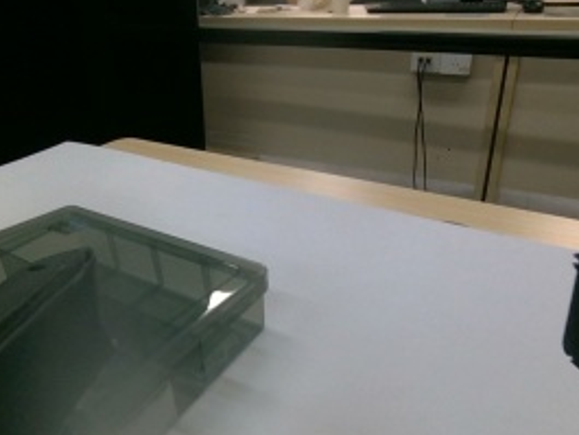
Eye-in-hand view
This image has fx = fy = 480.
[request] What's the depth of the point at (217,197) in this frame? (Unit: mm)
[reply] about 501 mm
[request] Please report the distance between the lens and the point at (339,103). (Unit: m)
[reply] about 1.614 m
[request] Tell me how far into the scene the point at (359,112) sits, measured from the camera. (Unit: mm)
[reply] about 1597 mm
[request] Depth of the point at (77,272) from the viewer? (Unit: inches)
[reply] about 3.2 in
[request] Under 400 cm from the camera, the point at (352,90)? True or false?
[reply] true
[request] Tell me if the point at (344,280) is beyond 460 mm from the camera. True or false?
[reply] false
